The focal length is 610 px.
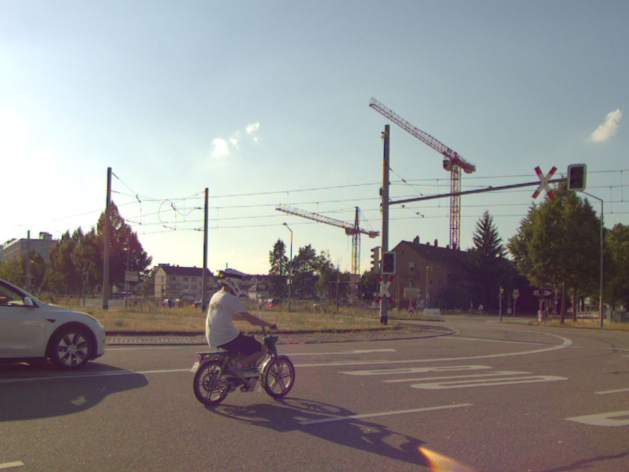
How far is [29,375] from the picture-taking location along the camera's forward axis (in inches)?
350

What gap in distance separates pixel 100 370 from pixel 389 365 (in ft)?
18.8

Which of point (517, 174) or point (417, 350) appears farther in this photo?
point (517, 174)

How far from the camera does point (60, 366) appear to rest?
33.0ft

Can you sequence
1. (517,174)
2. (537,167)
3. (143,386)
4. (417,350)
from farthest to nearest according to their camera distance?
(537,167) > (517,174) > (417,350) > (143,386)

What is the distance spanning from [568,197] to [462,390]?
4969cm

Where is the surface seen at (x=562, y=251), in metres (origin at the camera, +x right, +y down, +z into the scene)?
(19.78, 1.35, 53.41)

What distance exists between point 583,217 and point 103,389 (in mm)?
53577

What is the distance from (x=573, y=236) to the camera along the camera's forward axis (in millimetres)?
53732

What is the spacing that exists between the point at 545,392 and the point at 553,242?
151 feet

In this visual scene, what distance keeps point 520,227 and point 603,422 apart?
50401 mm

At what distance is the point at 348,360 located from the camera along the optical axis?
12.8 metres

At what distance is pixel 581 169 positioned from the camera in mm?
25655

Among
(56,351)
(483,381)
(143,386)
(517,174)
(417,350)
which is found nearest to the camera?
(143,386)

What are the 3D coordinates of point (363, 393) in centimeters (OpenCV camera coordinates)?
(69, 217, 887)

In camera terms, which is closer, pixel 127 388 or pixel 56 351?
pixel 127 388

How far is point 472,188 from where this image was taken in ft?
89.2

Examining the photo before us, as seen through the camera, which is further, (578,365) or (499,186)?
(499,186)

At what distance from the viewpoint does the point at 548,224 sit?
54.5 m

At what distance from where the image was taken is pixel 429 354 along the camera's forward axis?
14.9 metres

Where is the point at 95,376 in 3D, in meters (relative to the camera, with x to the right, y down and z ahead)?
(-3.43, 2.12, 9.14)

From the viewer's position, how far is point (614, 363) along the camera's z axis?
49.2 feet

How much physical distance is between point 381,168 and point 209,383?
72.1ft
